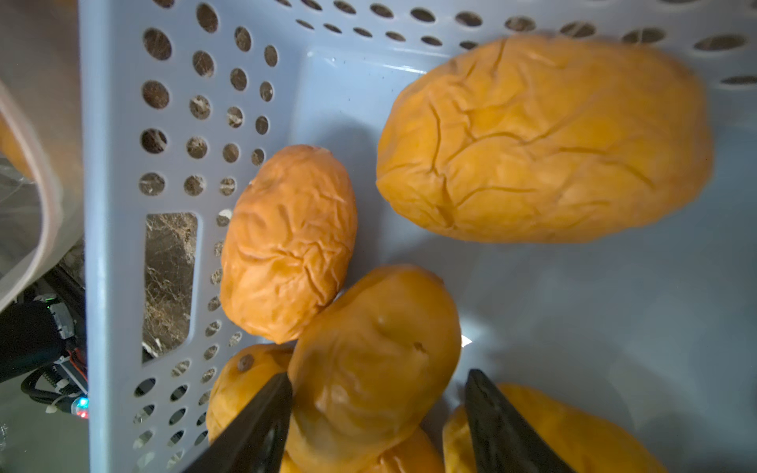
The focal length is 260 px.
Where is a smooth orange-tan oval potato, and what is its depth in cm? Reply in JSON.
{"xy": [293, 227], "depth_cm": 10.2}
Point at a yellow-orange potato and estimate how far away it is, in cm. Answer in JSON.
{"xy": [377, 352], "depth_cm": 8.5}
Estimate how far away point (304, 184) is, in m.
0.105
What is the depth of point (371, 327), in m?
0.088
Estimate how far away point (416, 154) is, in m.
0.077
